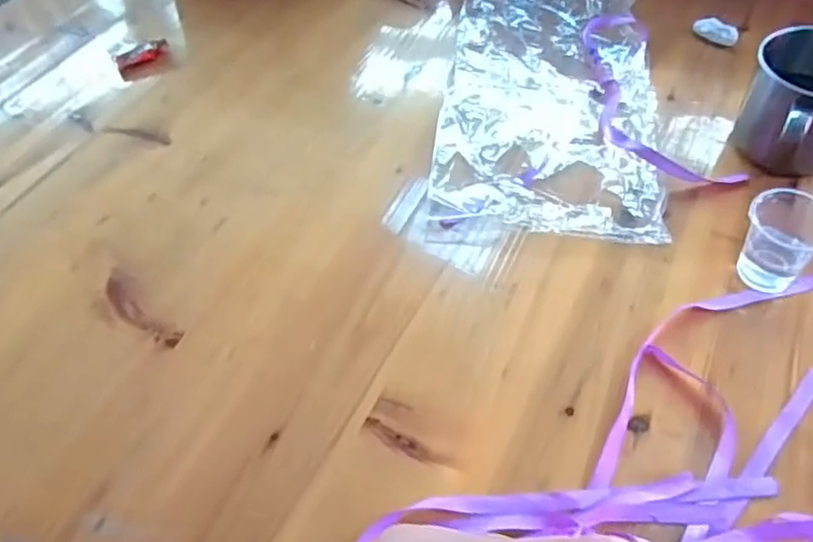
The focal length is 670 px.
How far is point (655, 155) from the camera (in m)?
0.540
